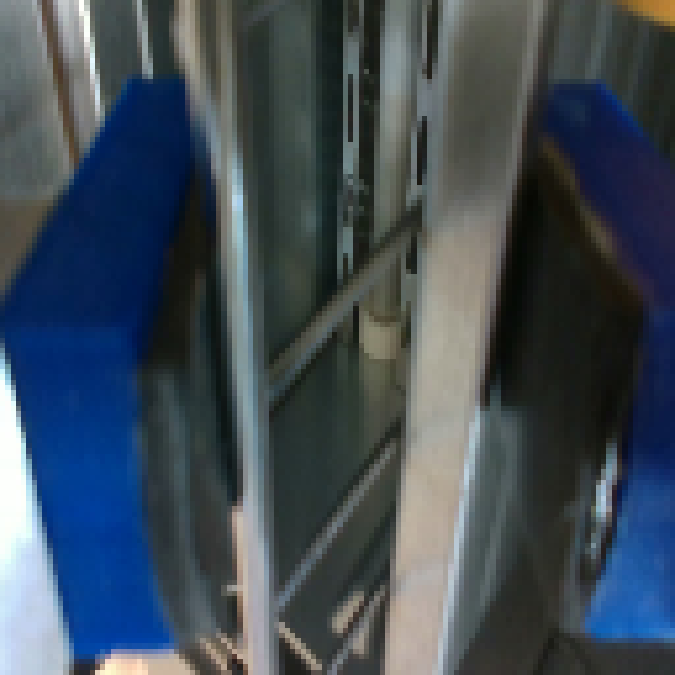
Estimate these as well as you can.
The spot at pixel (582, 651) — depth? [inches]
Around 6.8 in.
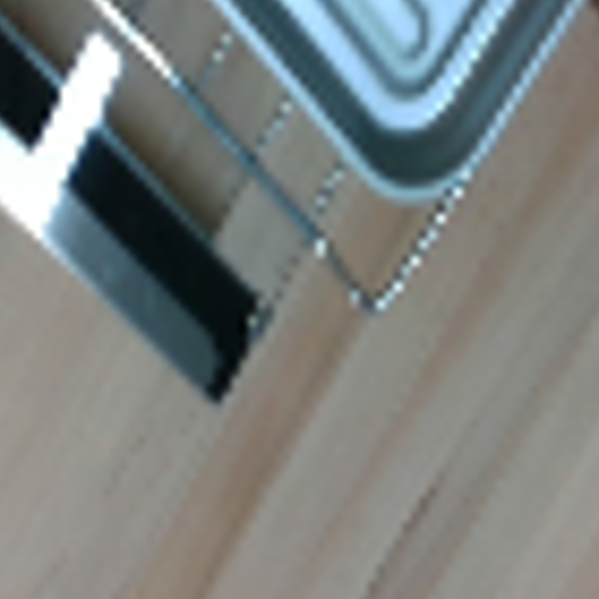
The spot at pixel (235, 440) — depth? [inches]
Around 16.8 in.
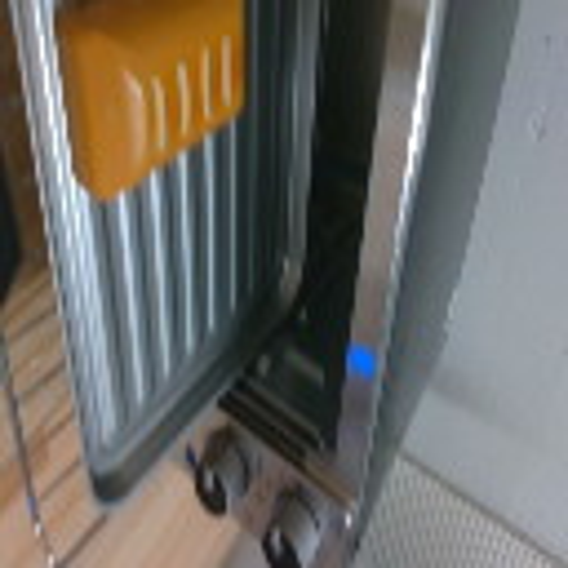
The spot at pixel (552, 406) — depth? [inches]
Around 30.6 in.
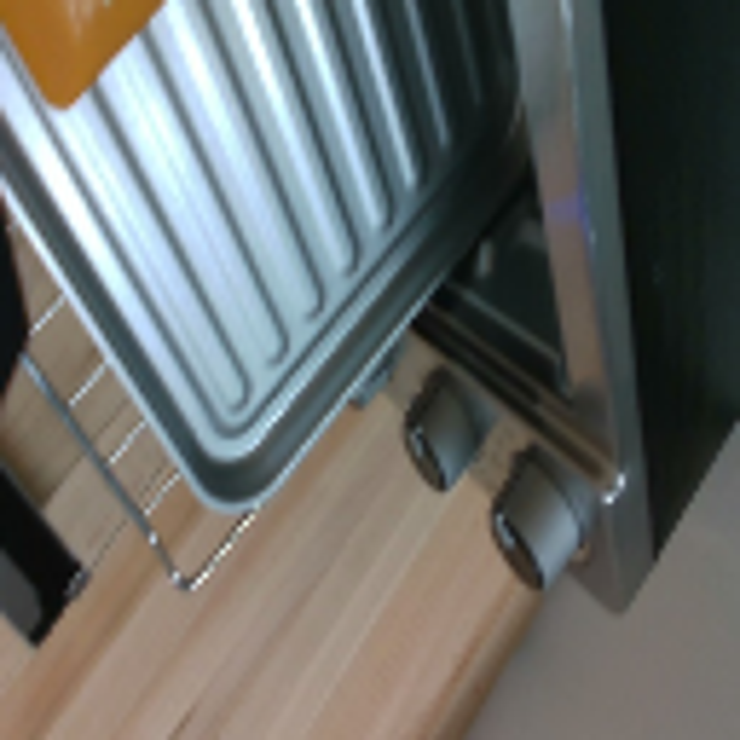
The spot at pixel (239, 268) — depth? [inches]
Around 10.6 in.
